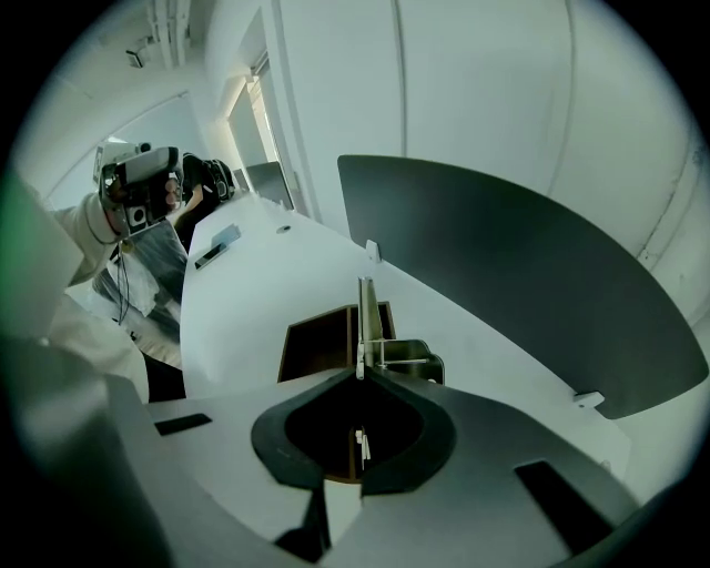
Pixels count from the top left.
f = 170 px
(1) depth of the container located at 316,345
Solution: 30.4 cm.
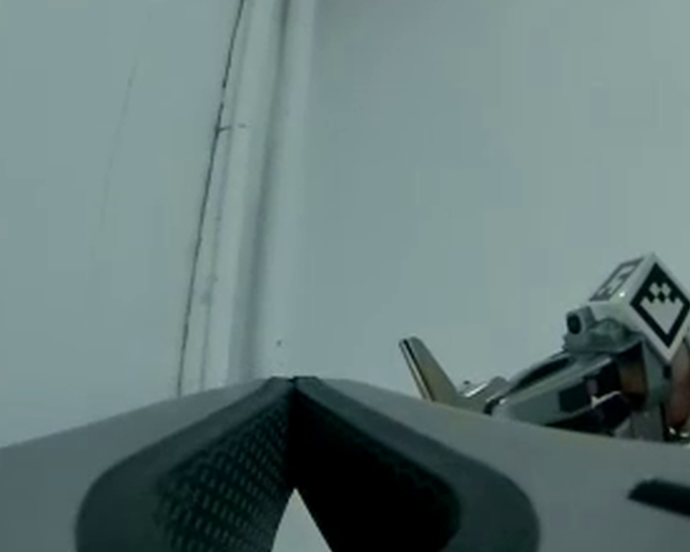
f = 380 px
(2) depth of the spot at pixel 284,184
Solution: 92.4 cm.
